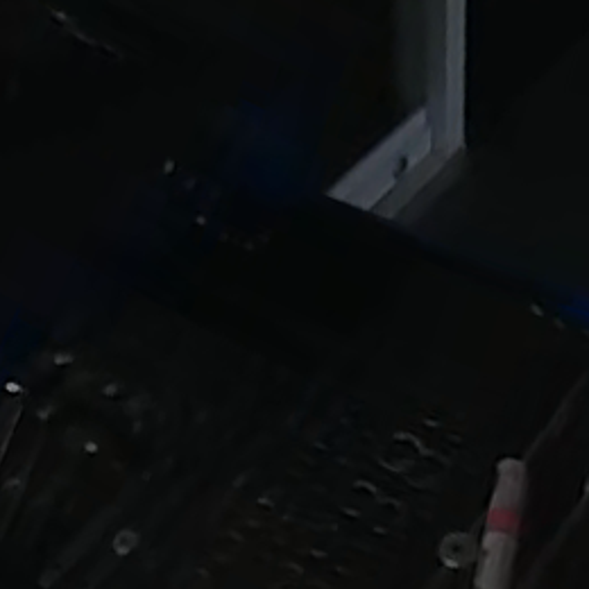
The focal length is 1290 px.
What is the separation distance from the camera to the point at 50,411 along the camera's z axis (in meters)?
0.656

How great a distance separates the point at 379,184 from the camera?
212.3cm

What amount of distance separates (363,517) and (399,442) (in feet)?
0.143

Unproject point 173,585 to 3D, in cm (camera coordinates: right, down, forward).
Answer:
(-5.4, 12.8, 57.5)

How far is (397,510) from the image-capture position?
59.6cm

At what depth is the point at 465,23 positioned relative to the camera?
7.204ft

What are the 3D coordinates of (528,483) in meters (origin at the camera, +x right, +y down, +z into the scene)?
(0.104, 0.084, 0.594)

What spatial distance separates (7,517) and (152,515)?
6.8 centimetres

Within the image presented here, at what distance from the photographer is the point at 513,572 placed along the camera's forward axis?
1.839ft

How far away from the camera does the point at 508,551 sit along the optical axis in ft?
1.859

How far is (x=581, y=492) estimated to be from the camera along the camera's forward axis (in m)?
0.601

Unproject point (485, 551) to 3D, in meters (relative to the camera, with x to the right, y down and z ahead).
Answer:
(0.080, 0.109, 0.567)

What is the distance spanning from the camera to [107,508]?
2.019 feet

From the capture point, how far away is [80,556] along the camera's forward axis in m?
0.592
